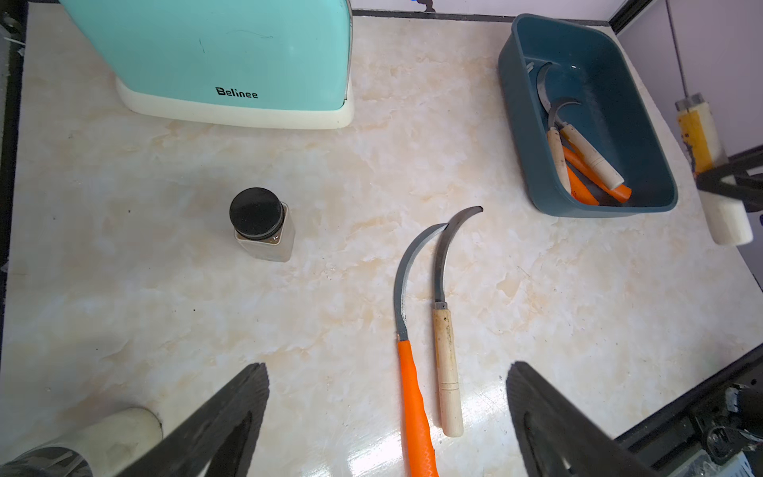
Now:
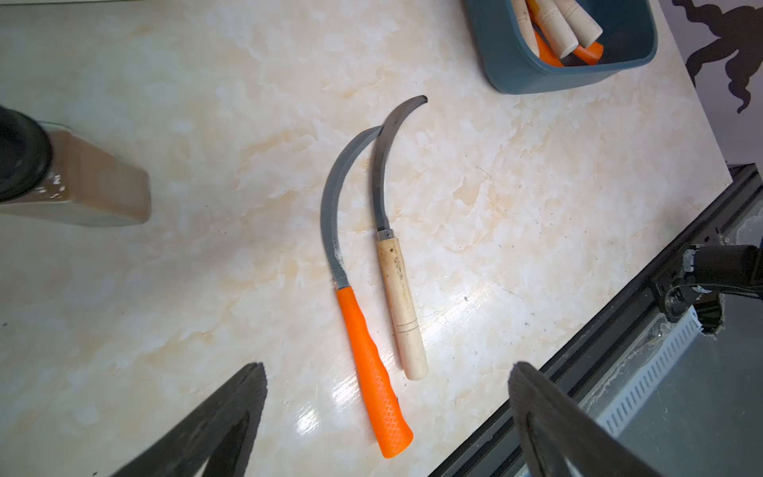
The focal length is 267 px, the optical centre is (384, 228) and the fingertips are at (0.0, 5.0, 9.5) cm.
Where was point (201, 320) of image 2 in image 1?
[302, 339]
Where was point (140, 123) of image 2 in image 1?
[298, 198]
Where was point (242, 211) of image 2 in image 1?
[344, 266]
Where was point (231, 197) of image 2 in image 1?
[339, 255]
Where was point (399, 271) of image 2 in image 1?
[449, 337]
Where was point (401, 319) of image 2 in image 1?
[446, 378]
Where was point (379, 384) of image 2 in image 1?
[421, 430]
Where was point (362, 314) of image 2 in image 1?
[414, 366]
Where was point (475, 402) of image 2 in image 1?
out of view
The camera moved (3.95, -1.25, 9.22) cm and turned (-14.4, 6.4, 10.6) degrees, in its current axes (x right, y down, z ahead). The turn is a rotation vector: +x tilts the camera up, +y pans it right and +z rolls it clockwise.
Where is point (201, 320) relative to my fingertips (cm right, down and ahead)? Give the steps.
Same point in image 1: (302, 339)
Lens distortion: small
With the camera's turn undone = (302, 339) rotated by (14.4, -6.4, -10.6) degrees = (291, 284)
Shift in x = 291 - 201 = 90 px
Pixels from centre = 291 - 384 = -93 px
Depth = (focal length * move right - pixels from centre * move ahead) / shift = (267 * 3.95 - (-93) * 9.22) / 90 = (1054.65 - (-857.46)) / 90 = 1912.11 / 90 = 21.2 cm
Right of the camera: about -14.6 cm
Down from the camera: about 6.9 cm
From the fingertips = (right, down, depth) - fingertips = (-14.6, 6.9, 21.2) - (0.0, 5.0, 9.5) = (-14.6, 1.9, 11.7) cm
Between the fingers? no
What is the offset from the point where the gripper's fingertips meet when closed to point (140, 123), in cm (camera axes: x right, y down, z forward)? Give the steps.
Same point in image 1: (298, 198)
Lens distortion: small
With the camera's turn undone = (298, 198) rotated by (14.4, -6.4, -10.6) degrees = (247, 145)
Shift in x = 247 - 140 = 107 px
Pixels from centre = 247 - 384 = -137 px
Depth = (focal length * move right - pixels from centre * move ahead) / shift = (267 * 3.95 - (-137) * 9.22) / 107 = (1054.65 - (-1263.14)) / 107 = 2317.79 / 107 = 21.7 cm
Right of the camera: about -19.9 cm
Down from the camera: about -8.0 cm
From the fingertips = (right, down, depth) - fingertips = (-19.9, -8.0, 21.7) - (0.0, 5.0, 9.5) = (-19.9, -13.0, 12.2) cm
Between the fingers? no
